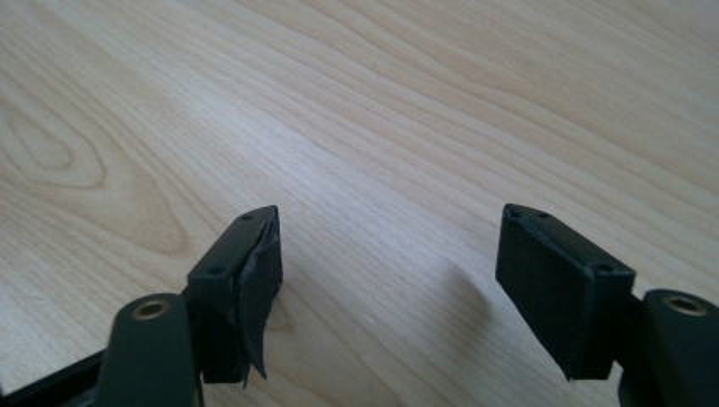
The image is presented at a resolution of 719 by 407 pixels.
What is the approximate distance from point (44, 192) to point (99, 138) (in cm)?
2.4

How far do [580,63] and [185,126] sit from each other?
174 mm

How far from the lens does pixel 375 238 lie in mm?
119

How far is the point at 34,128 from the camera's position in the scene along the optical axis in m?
0.12

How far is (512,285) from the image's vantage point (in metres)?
0.09

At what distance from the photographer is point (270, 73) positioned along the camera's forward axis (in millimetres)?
148

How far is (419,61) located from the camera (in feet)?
0.52

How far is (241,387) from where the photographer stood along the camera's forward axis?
0.315 ft

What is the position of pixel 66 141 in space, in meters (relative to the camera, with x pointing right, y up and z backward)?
(-0.099, 0.021, -0.124)

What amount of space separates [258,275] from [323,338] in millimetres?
39

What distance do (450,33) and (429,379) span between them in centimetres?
14.8

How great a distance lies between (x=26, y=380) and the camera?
92 mm

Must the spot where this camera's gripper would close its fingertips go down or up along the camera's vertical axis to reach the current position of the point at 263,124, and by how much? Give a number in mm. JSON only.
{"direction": "up", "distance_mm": 35}

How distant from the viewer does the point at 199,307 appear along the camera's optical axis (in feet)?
0.21

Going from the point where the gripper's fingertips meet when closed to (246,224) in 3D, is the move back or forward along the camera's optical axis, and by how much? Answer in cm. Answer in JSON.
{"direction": "back", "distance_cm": 3.0}

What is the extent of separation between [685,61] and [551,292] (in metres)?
0.18

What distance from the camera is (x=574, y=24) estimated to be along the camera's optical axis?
0.18 m

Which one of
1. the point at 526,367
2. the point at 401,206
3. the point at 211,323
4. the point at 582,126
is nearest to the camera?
the point at 211,323

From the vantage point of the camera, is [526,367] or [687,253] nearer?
[526,367]

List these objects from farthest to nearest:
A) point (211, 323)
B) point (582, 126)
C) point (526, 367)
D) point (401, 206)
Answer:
point (582, 126), point (401, 206), point (526, 367), point (211, 323)

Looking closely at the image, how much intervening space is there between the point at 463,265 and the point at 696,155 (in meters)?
0.12

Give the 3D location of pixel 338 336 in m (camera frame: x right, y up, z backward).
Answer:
(-0.006, -0.038, -0.104)

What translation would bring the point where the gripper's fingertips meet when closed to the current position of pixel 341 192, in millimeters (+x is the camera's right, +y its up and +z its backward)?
(-15, 10, -13)

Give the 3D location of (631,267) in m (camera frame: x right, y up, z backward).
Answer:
(0.091, -0.021, -0.123)

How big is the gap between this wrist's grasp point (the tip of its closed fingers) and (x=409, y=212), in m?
0.01

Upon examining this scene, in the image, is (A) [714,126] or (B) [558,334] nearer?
(B) [558,334]

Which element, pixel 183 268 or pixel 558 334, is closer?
pixel 558 334
